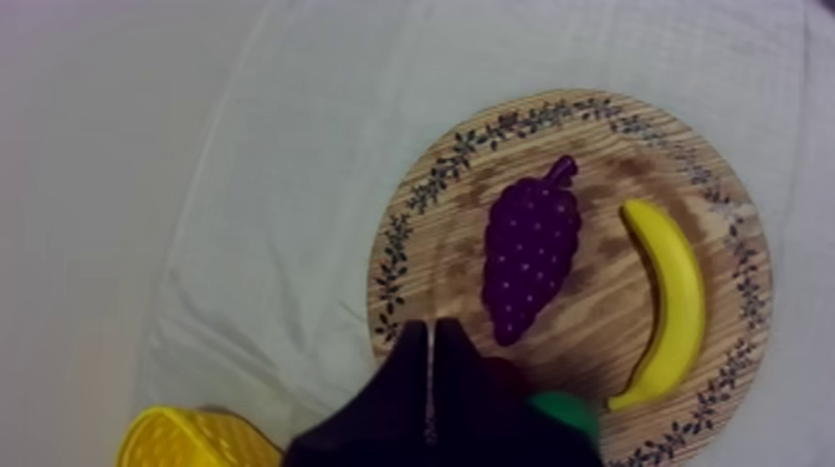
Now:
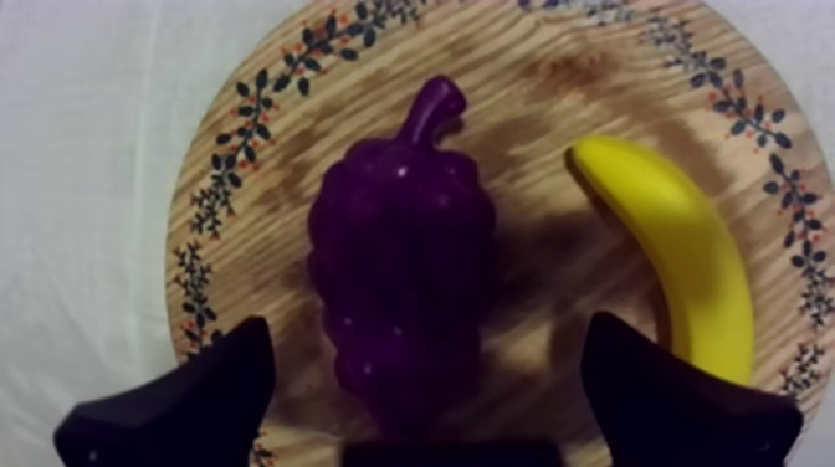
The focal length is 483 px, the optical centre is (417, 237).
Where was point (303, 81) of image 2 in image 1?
[494, 142]
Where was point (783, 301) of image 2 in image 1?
[729, 308]
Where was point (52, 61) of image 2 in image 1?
[306, 77]
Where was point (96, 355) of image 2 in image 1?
[289, 276]
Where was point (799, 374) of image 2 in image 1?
[738, 357]
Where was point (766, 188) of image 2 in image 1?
[724, 242]
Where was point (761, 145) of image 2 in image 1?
[725, 219]
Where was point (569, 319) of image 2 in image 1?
[607, 295]
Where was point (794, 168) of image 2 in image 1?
[743, 234]
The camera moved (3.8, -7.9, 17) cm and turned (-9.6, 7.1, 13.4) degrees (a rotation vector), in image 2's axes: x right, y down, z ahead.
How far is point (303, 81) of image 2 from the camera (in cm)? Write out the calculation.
Match in image 1: (494, 142)
Lens distortion: too large to triangulate
Depth by eye: about 19.4 cm
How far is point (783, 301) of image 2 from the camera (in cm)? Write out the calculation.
Match in image 1: (729, 308)
Lens distortion: too large to triangulate
Depth by eye: about 16.4 cm
